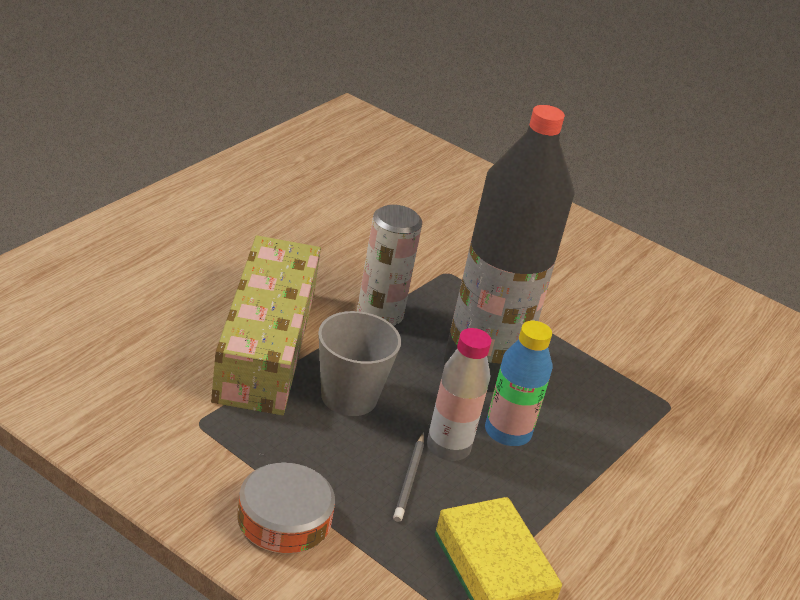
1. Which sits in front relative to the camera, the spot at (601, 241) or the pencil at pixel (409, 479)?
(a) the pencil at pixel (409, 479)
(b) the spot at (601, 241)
(a)
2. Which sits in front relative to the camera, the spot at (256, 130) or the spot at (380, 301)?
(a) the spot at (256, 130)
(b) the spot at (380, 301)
(b)
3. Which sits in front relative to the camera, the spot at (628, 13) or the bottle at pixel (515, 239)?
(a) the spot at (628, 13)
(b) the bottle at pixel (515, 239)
(b)
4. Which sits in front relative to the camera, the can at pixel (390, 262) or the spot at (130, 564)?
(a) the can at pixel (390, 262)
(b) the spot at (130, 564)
(a)
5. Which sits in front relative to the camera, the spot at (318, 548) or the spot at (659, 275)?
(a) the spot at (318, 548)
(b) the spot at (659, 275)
(a)
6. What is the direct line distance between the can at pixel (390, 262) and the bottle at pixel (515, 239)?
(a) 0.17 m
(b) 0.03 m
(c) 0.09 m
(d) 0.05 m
(a)
